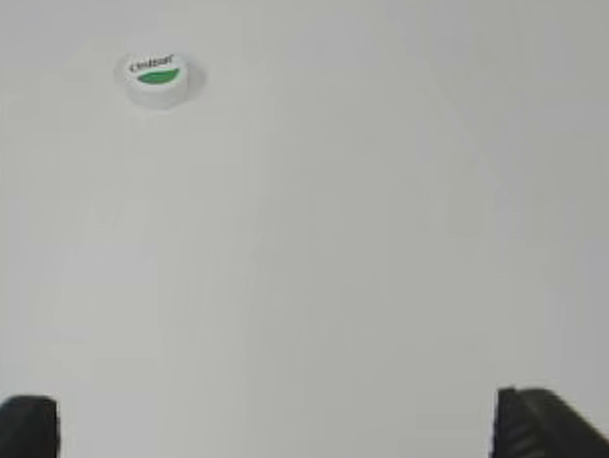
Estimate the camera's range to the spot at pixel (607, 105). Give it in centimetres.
About 50.4 cm
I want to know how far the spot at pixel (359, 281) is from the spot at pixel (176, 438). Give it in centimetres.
About 10.7 cm
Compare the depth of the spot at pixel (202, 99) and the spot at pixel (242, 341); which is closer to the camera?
The spot at pixel (242, 341)
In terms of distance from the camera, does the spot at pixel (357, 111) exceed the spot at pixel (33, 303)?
Yes
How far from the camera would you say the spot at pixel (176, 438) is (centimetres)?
About 37.7 cm
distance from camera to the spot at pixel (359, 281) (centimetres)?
About 42.9 cm
